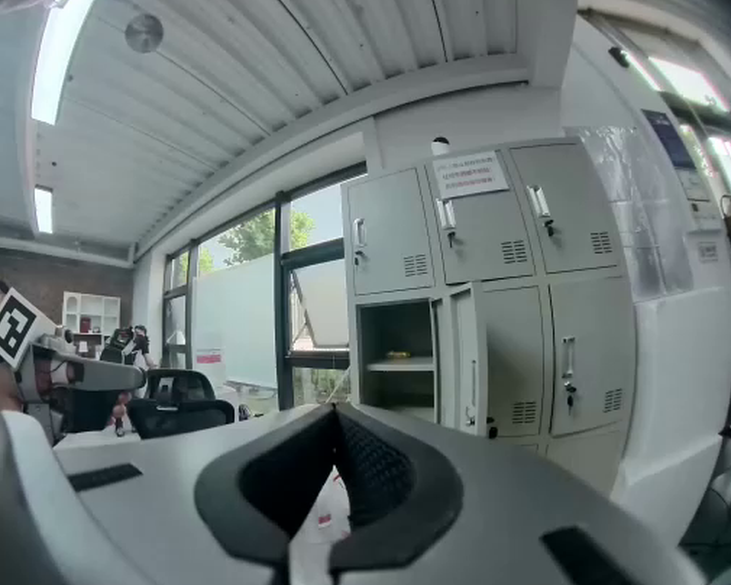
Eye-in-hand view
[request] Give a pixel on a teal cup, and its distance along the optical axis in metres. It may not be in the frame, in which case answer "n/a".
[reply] n/a
[request] Does the photo show a door? (Y/N)
[reply] Y
[request] What's the camera depth reading for pixel column 377, row 368? Report lengths in metres. Roughly is fine. Leave out the unit.
[reply] 0.7
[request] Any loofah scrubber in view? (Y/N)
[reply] N
